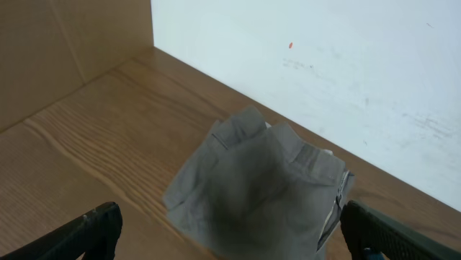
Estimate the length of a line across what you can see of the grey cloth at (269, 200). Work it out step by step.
Actual span ≈ 25.2 cm
Endpoints: (194, 152), (328, 237)
Apparent span = √((328 - 194)² + (237 - 152)²) = 159 px
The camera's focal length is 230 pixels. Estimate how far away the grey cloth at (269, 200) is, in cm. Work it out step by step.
Distance = focal length × actual span / apparent span = 230 × 25.2 / 159 = 36.5 cm
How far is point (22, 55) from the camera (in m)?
0.386
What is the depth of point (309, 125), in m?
0.550
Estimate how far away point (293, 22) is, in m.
0.428
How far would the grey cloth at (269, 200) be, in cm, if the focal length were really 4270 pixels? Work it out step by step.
Distance = focal length × actual span / apparent span = 4270 × 25.2 / 159 = 676.8 cm
